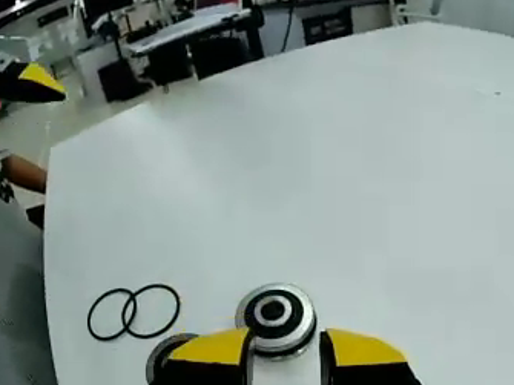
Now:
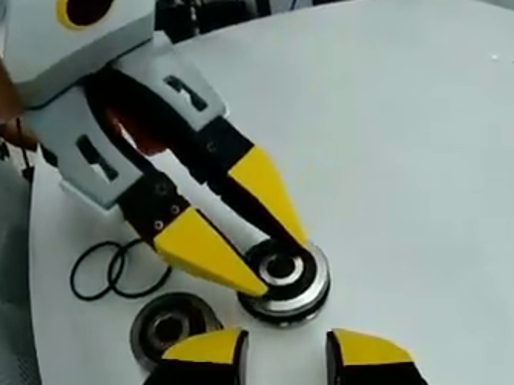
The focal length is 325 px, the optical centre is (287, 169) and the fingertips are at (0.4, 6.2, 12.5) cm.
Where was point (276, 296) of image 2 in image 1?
[269, 335]
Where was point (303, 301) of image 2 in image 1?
[292, 339]
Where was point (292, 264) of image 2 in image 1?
[282, 308]
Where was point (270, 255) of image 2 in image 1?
[264, 300]
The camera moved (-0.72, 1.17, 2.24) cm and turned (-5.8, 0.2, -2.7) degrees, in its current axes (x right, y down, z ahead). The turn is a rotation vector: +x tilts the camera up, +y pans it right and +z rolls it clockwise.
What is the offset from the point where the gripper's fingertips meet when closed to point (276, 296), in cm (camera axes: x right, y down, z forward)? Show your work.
Match in image 1: (269, 335)
Lens distortion: too large to triangulate
Estimated depth: about 13.1 cm
Right of the camera: about -0.5 cm
Down from the camera: about 5.4 cm
From the fingertips = (right, down, depth) - fingertips = (-0.5, 5.4, 13.1) - (0.4, 6.2, 12.5) = (-0.9, -0.8, 0.6) cm
If I closed now, would that point be between the fingertips? maybe
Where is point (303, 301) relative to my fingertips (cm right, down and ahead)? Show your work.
Match in image 1: (292, 339)
Lens distortion: significant, but it mostly cancels in the depth
With the camera's turn undone = (292, 339) rotated by (5.8, -0.2, 2.7) degrees = (284, 299)
Parallax in x = 284 - 303 = -19 px
Pixels from centre = 284 - 287 = -3 px
Depth = (focal length * move right - pixels from centre * move ahead) / parallax = (325 * (-0.72) - (-3) * 2.24) / (-19) = (-234 - (-6.72)) / (-19) = -227.28 / (-19) = 12.0 cm
Right of the camera: about 0.6 cm
Down from the camera: about 5.2 cm
From the fingertips = (right, down, depth) - fingertips = (0.6, 5.2, 12.0) - (0.4, 6.2, 12.5) = (0.2, -1.0, -0.5) cm
If I closed now, would that point be between the fingertips? maybe
